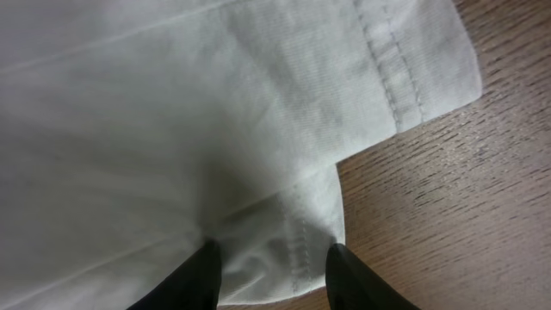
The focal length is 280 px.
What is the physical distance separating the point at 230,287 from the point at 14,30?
3.75 inches

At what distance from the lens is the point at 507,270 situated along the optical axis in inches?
4.38

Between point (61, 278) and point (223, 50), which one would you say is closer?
point (223, 50)

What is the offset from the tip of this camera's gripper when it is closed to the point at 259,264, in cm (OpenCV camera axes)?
(-0.4, 0.3, 0.1)

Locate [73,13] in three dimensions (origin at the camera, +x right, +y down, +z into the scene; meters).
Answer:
(-0.047, -0.033, 0.065)

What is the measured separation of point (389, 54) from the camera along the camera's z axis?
73 millimetres

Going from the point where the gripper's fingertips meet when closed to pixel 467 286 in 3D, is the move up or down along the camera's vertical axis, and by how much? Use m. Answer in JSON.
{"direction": "down", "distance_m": 0.020}

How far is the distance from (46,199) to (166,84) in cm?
5.3

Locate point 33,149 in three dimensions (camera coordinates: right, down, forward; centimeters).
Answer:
(-6.7, -0.1, 7.7)

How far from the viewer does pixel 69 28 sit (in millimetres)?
66

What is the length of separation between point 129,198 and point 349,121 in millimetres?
70

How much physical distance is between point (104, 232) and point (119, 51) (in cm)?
5.7

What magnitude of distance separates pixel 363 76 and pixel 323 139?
2.0cm

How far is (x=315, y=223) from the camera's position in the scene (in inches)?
3.62

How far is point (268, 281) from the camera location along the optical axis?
0.098m

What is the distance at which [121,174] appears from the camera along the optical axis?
8.2cm

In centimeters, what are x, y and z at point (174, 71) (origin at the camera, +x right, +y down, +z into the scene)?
(-2.5, -2.1, 7.1)

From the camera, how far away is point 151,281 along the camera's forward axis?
97mm

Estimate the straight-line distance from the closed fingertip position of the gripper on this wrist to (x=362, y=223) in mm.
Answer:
33

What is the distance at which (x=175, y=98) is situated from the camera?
74 mm

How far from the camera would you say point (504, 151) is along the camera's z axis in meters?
0.088

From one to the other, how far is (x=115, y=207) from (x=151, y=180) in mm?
16

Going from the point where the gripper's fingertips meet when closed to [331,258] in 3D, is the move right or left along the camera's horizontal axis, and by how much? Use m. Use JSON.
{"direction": "right", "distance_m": 0.019}

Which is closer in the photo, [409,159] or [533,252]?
[409,159]

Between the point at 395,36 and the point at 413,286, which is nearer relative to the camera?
the point at 395,36
